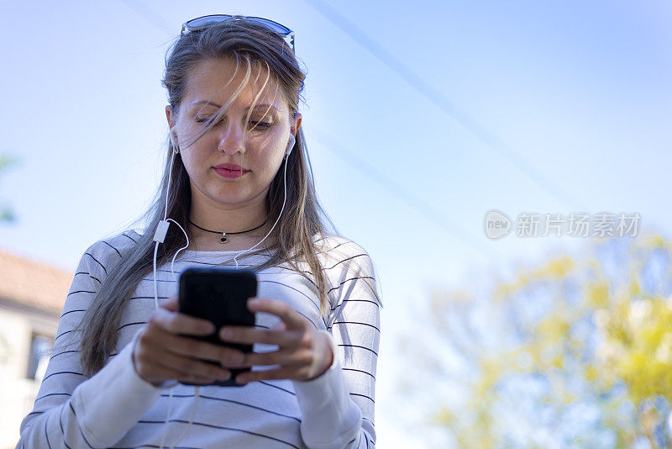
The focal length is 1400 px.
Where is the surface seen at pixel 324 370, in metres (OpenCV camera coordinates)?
(-0.01, 0.17, 1.62)

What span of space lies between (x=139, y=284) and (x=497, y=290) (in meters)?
17.0

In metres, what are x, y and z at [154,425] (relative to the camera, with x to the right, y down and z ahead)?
(-0.24, 0.27, 1.87)

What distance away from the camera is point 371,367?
7.02 ft

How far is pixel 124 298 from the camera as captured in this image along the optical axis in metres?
2.14

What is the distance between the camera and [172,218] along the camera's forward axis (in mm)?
2588

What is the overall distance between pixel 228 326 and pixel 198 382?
10 cm

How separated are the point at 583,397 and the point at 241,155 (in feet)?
48.4

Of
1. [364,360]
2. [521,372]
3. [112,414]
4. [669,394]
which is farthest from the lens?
[521,372]

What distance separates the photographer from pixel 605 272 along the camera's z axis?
16844 mm

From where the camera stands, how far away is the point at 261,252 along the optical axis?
2.38 meters

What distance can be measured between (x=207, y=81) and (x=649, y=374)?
13.3 m

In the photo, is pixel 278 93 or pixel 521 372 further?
pixel 521 372

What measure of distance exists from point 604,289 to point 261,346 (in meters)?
15.0

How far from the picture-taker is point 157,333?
1.43 meters

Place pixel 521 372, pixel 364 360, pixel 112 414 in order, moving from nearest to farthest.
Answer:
pixel 112 414 → pixel 364 360 → pixel 521 372

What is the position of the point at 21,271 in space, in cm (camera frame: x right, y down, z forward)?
(-395, 59, 1761)

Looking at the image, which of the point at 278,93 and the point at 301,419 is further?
the point at 278,93

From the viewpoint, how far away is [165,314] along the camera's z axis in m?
1.43

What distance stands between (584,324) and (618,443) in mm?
1925

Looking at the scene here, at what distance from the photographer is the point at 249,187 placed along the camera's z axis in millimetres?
2346

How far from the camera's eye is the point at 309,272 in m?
2.29

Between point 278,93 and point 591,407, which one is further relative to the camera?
point 591,407
